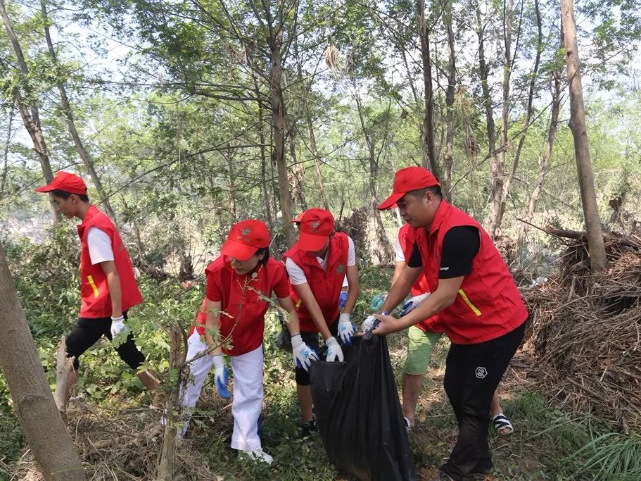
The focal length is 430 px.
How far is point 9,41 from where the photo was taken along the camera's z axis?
39.6 ft

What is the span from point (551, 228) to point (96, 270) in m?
4.19

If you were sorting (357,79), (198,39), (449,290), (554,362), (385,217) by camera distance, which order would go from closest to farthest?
1. (449,290)
2. (554,362)
3. (198,39)
4. (357,79)
5. (385,217)

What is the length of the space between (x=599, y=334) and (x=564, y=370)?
15.1 inches

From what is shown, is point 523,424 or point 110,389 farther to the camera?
point 110,389

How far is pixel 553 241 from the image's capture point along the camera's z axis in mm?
5853

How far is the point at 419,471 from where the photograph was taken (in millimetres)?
2520

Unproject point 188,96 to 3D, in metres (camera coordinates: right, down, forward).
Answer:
(-1.61, -1.75, 5.24)

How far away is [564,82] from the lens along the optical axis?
912 cm

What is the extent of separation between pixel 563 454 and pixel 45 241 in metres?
6.96

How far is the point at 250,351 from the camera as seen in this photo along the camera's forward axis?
99.4 inches

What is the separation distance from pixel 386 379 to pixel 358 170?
1125 centimetres

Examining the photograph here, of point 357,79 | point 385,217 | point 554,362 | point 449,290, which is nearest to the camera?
point 449,290

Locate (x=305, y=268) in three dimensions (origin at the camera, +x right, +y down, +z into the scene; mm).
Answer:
(-97, 175, 2672)

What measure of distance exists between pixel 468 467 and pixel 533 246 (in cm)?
590

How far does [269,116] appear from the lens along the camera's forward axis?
6754 mm

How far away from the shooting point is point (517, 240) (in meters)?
7.26

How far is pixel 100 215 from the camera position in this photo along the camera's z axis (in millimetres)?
2740

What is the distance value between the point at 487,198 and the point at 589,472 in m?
8.85

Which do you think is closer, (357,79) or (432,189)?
(432,189)

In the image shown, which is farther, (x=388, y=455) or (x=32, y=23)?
(x=32, y=23)

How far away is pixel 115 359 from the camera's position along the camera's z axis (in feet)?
12.8

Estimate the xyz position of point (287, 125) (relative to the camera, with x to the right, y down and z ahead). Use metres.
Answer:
(-0.51, -1.77, 6.58)
